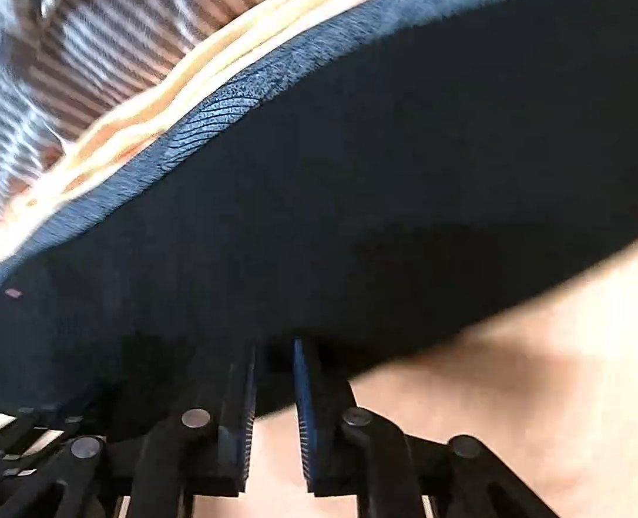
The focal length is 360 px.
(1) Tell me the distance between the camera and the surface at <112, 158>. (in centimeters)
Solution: 24.5
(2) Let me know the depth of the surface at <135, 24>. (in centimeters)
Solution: 17.5
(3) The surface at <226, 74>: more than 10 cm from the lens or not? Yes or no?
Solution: Yes.
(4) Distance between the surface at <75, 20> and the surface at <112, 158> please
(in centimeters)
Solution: 11.9
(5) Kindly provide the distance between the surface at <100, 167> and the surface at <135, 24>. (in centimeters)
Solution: 12.2
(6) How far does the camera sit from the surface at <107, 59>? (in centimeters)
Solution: 19.2
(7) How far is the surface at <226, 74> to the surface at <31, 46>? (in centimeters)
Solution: 14.6
